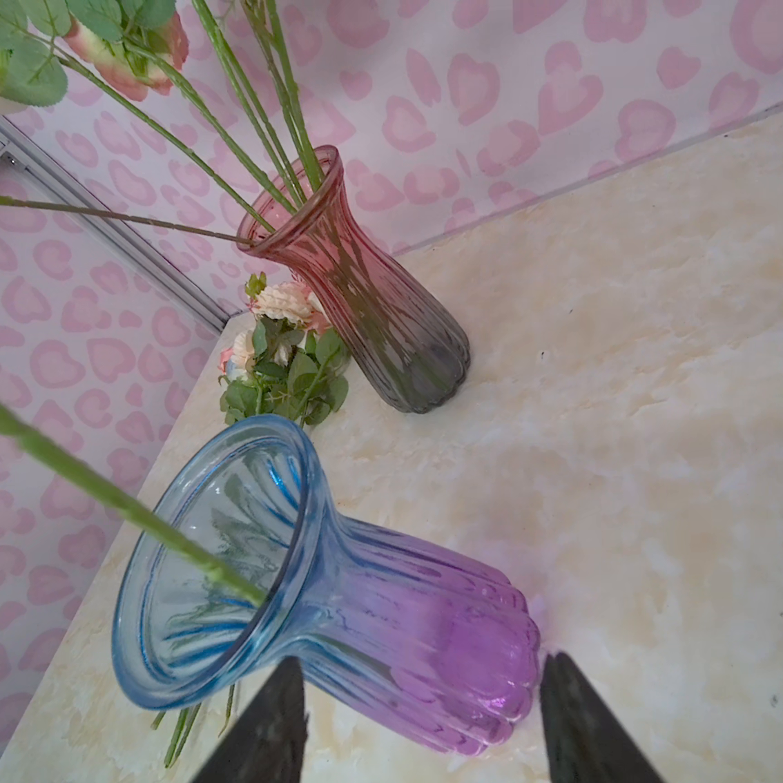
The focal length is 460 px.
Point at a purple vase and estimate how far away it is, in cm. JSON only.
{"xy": [407, 628], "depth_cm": 20.7}
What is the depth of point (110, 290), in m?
0.794
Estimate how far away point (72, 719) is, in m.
0.528
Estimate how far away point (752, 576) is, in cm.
25.5
